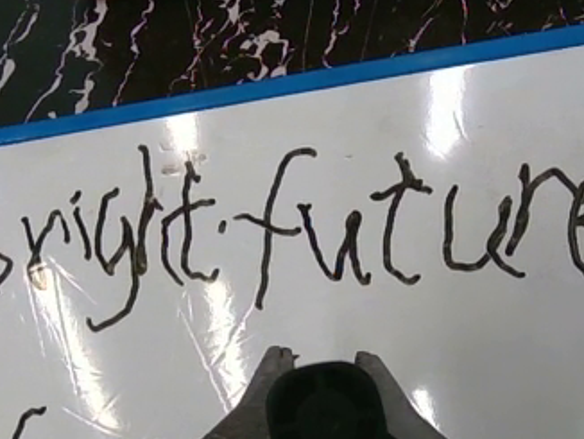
- closer to camera (the surface at column 330, row 0 vs the surface at column 466, row 423): surface at column 466, row 423
- closer to camera (the surface at column 479, row 24 vs the surface at column 129, row 126): surface at column 129, row 126
- closer to camera (the surface at column 144, row 321 vs the surface at column 280, row 67): surface at column 144, row 321
- depth reading for the surface at column 70, row 251 (centimeters): 24
- distance the surface at column 280, row 67 to the surface at column 70, row 251 (centimeters): 22
